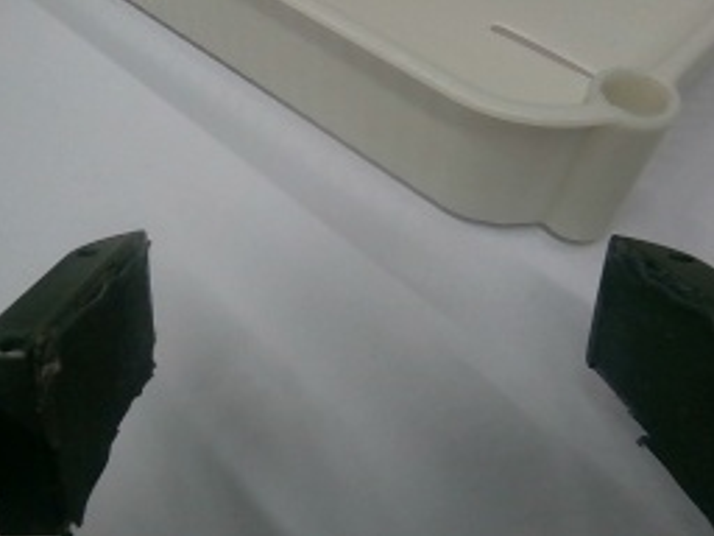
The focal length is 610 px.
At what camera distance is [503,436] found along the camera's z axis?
0.119m

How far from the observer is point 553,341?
0.433 feet

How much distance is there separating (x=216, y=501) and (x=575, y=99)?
144 mm

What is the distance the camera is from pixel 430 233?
147mm

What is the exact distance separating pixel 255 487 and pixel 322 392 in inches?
0.87

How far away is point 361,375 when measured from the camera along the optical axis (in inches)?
4.91

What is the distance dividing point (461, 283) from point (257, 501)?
2.50 inches

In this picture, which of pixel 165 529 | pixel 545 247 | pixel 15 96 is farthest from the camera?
pixel 15 96

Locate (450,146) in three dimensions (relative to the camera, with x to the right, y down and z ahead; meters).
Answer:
(0.020, -0.026, 0.133)

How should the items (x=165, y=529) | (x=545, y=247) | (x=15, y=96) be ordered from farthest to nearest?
(x=15, y=96)
(x=545, y=247)
(x=165, y=529)

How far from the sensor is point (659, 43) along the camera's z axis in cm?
19.2

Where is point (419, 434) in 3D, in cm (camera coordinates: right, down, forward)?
(1.2, 3.2, 11.9)

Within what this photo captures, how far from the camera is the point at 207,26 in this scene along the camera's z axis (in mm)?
170

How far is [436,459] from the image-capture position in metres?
0.116

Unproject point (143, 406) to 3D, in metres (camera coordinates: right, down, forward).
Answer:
(-0.042, 0.027, 0.118)

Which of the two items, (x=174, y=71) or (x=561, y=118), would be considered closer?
(x=561, y=118)

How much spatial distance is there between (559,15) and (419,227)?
0.346ft

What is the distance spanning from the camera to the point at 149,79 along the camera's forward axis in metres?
0.174

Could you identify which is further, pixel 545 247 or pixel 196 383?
pixel 545 247

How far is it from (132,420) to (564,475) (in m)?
0.082

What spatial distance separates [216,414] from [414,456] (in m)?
0.039

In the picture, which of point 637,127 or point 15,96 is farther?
point 15,96

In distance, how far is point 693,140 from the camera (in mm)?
171
